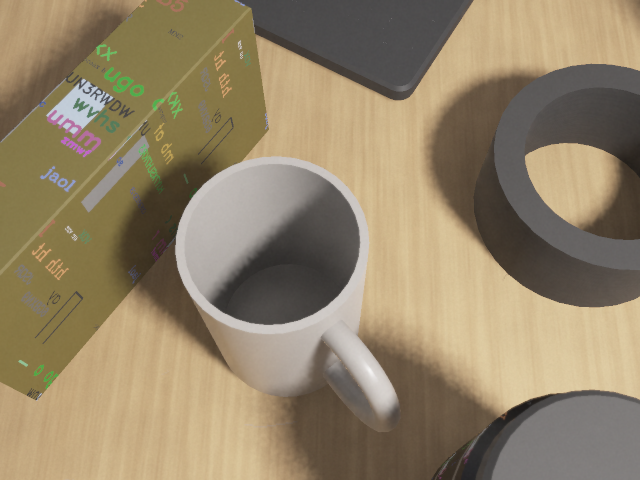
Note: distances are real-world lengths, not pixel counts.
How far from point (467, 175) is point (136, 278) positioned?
17.1cm

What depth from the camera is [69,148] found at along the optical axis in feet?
0.86

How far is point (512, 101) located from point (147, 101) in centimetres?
16.1

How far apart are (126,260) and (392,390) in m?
0.14

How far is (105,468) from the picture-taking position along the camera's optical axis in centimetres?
30.5

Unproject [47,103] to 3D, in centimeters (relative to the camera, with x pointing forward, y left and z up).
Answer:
(27.1, 10.4, 5.2)

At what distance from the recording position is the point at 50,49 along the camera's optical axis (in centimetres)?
39.6

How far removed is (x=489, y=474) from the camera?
190mm

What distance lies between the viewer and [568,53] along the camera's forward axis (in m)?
0.39

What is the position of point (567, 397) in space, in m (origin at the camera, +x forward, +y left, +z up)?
(0.197, -0.069, -0.044)

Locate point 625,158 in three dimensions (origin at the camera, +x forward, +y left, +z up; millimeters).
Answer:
(359, -155, 41)

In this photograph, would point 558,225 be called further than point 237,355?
Yes

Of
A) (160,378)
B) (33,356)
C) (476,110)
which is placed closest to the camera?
(33,356)

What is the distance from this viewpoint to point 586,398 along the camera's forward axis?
0.20m

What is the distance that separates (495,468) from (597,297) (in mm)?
155

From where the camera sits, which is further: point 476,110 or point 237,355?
point 476,110

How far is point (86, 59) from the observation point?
0.915 feet

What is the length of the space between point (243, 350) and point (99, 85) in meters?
0.12

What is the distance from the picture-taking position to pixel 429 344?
32.5 centimetres

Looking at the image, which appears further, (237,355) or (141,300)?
(141,300)

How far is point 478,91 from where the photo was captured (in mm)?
381

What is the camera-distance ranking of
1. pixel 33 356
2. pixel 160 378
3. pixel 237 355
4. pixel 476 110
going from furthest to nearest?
pixel 476 110
pixel 160 378
pixel 33 356
pixel 237 355

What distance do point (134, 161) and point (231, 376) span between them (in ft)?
0.35
